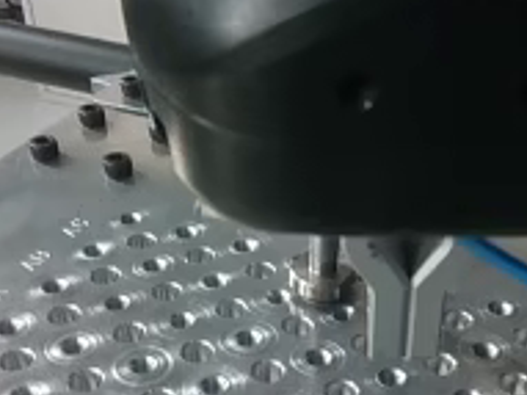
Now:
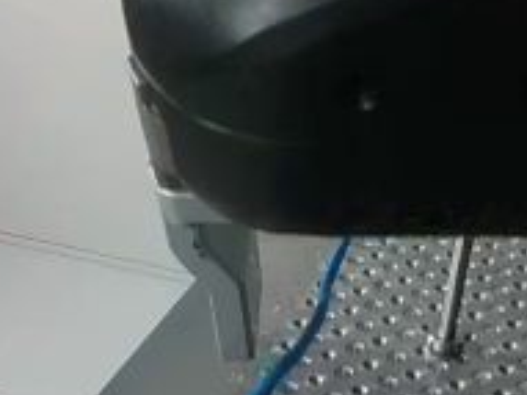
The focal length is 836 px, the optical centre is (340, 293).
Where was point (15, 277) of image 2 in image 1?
hidden
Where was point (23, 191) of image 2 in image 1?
hidden
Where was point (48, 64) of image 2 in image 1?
out of view
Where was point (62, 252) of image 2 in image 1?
hidden
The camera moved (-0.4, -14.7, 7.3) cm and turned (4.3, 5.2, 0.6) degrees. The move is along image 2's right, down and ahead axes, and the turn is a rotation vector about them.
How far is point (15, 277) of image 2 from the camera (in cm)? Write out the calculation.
Same point in image 1: hidden, so can't triangulate
Estimated depth ≈ 165.3 cm
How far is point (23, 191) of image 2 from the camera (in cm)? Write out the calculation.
Same point in image 1: hidden, so can't triangulate
Estimated depth ≈ 167.8 cm
